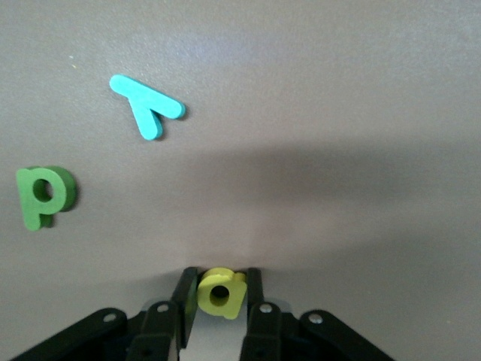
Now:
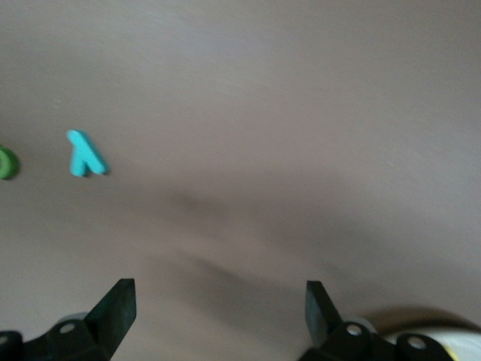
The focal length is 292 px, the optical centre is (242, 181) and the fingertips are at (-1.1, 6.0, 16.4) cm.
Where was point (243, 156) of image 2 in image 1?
out of view
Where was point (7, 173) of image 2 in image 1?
[67, 200]
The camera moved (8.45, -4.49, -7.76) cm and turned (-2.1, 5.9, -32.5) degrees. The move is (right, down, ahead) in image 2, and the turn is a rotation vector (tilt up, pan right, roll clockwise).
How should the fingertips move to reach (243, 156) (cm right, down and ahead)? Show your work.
Same point in image 1: out of view, so can't triangulate
Estimated depth ≈ 21.1 cm
Right of the camera = (x − centre x) × depth ÷ focal length = (243 − 242) × 21.1 ÷ 292 = 0.1 cm
Down from the camera = (y − centre y) × depth ÷ focal length = (156 − 181) × 21.1 ÷ 292 = -1.8 cm
Offset = (right, down, depth) − fingertips = (0.1, -1.8, 21.1) − (-1.1, 6.0, 16.4) = (1.2, -7.8, 4.7) cm
Is that point where the fingertips would close? no
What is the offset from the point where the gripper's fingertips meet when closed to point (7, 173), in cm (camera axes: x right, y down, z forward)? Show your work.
Same point in image 1: (67, 200)
Lens distortion: small
Without the rotation = (67, 200) rotated by (2.1, -5.9, 32.5) degrees = (46, 78)
Disparity in y = 78 − 173 = -95 px
Pixels from centre = 78 − 181 = -103 px
Depth = (focal length × move down − pixels from centre × move ahead) ÷ disparity = (292 × (-4.49) − (-103) × (-7.76)) ÷ (-95) = (-1311.08 − 799.28) ÷ (-95) = -2110.36 ÷ (-95) = 22.2 cm
Right of the camera ≈ -18.1 cm
Down from the camera ≈ -0.6 cm
Offset = (right, down, depth) − fingertips = (-18.1, -0.6, 22.2) − (-1.1, 6.0, 16.4) = (-17.0, -6.6, 5.8) cm
Is that point where the fingertips would close? no
